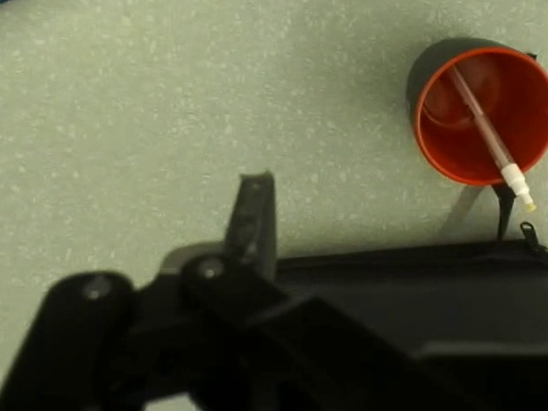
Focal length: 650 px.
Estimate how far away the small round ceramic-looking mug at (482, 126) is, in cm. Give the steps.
Physical size: about 9.2 cm
Opposite edges: (482, 40), (482, 187)
Apparent size = 187 - 40 = 147 px
Distance = focal length * physical size / apparent size = 650 * 9.2 / 147 = 40.7 cm
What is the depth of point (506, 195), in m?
0.446
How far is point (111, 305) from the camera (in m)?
0.104
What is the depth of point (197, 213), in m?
0.502
